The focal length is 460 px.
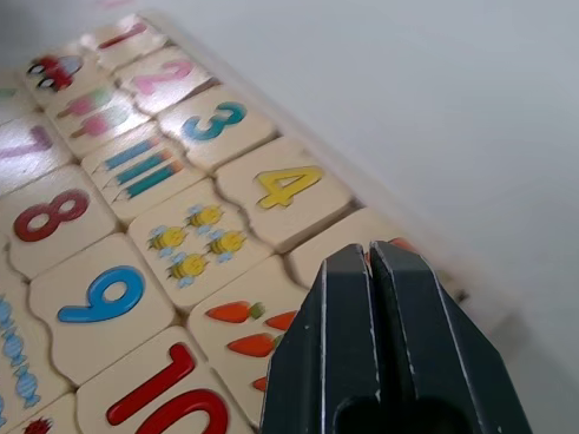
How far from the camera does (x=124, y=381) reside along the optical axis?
10.4 centimetres

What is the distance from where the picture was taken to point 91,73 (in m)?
0.184

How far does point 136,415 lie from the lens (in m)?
0.099

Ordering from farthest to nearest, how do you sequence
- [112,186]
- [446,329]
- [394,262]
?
[112,186] > [394,262] > [446,329]

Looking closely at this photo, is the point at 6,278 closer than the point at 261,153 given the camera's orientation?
Yes

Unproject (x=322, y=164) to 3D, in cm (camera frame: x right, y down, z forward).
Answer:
(1.0, -1.6, 14.1)

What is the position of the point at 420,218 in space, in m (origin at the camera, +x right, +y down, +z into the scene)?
(0.036, 0.000, 0.125)

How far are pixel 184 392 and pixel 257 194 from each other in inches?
2.31

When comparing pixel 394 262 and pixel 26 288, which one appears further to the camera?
pixel 26 288

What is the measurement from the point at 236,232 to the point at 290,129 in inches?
1.81

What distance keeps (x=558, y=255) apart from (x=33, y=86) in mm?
192

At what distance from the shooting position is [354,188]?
13.4 cm

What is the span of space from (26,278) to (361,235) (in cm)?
9.0

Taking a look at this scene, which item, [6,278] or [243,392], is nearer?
[243,392]

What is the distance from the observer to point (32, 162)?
0.501ft

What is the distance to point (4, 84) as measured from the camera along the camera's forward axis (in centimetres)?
18.6

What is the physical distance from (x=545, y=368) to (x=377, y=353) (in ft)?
0.191

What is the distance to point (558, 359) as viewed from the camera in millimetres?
98

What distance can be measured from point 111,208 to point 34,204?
0.082 feet

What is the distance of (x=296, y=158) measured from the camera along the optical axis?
0.471 ft

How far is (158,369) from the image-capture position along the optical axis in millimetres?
105

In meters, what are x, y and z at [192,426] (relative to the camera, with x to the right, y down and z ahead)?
(-0.021, 0.044, 0.096)

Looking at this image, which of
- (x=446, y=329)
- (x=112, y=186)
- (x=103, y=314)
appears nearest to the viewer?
(x=446, y=329)
